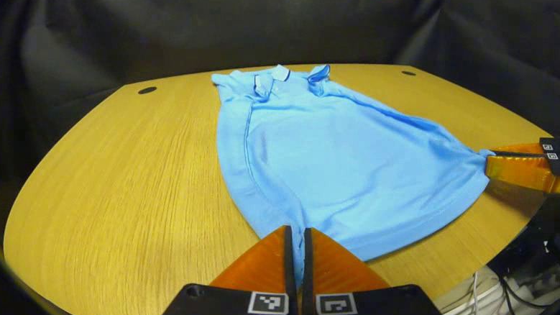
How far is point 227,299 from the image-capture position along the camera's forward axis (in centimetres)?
7.0

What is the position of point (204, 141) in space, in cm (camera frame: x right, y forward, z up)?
(-10.6, 30.8, 2.4)

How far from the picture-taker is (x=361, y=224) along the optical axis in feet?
0.58

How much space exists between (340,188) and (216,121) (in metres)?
0.23

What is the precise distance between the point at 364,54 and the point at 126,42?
0.82 meters

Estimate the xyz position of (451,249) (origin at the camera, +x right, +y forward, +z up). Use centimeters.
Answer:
(14.2, 14.1, -9.5)

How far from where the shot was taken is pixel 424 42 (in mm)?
678

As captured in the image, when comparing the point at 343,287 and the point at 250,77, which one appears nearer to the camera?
the point at 343,287

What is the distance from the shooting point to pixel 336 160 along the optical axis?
258 millimetres

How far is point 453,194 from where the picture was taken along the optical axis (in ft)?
0.60

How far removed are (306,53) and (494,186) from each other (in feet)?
2.23

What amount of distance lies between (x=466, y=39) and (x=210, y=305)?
0.99 metres

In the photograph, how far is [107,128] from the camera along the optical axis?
0.35 metres

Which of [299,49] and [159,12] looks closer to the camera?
[159,12]

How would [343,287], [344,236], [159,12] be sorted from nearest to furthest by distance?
[343,287] → [344,236] → [159,12]

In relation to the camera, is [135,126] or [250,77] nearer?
[135,126]

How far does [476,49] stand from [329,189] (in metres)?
0.86

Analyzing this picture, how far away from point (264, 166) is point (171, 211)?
11.1 cm

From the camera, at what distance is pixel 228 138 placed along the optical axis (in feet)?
0.96

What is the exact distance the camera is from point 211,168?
10.16 inches

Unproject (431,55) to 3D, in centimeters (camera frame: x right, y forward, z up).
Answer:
(56.5, 64.3, 43.0)

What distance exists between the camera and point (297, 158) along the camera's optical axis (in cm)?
26.5

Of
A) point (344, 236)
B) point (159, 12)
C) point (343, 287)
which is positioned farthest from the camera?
point (159, 12)
